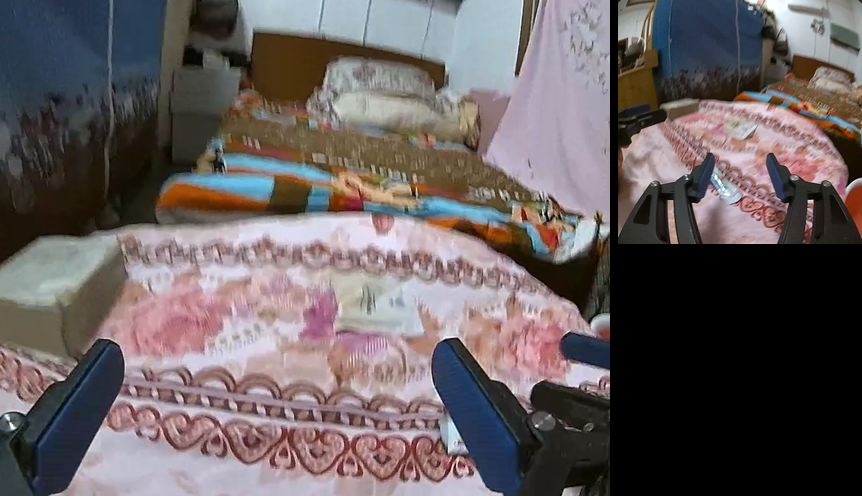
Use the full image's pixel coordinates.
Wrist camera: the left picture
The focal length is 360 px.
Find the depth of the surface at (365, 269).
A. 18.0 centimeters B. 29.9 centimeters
B
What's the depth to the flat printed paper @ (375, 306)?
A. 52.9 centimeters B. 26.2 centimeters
B
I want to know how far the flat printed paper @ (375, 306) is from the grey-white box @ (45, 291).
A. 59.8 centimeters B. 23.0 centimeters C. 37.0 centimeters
B
